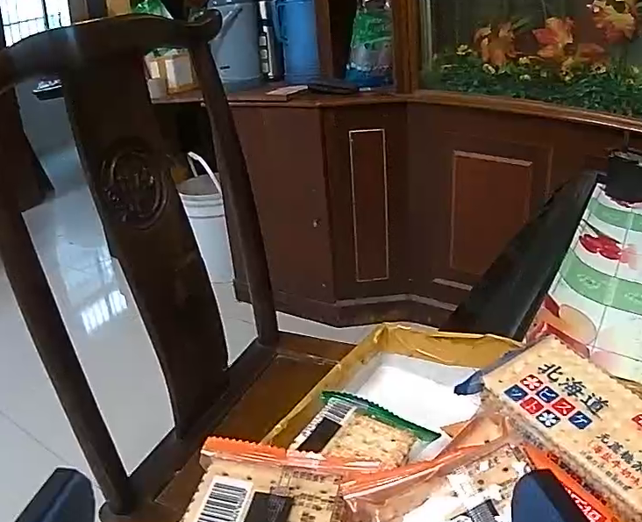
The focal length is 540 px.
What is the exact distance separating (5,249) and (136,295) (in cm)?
17.6

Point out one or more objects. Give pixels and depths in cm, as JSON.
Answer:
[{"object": "dark wooden chair", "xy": [97, 162], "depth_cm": 52.0}, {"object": "gold tray", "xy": [360, 355], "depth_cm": 29.0}, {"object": "blue-edged packet", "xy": [597, 439], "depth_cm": 19.3}]

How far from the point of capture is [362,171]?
1505 millimetres

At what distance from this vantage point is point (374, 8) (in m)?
1.379

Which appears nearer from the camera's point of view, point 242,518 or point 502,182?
point 242,518

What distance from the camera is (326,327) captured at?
5.595ft

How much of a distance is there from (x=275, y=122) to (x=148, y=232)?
0.980 metres

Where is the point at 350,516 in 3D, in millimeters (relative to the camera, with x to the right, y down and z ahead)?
(10, 86, 168)

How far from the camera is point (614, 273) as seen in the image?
45.1cm

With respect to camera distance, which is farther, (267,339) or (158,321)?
(267,339)

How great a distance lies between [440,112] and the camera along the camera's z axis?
1396mm

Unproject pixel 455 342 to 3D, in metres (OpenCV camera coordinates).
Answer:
(0.075, 0.044, 0.291)

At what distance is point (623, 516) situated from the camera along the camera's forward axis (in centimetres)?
16.6

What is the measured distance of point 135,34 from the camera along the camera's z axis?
1.745 ft

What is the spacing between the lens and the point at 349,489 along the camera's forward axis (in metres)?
0.174

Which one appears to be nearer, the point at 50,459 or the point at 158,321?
the point at 158,321

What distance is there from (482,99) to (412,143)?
247 millimetres

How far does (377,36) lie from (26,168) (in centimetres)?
274.2
